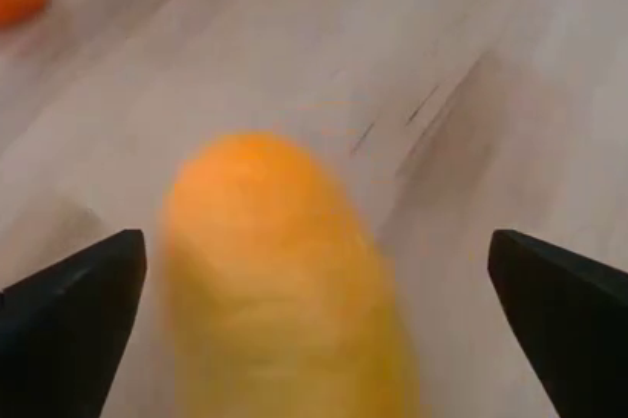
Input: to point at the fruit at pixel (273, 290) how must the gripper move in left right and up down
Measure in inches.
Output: Left: 0.4 in; down: 0.5 in.
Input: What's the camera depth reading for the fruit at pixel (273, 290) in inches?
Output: Approximately 4.7 in.
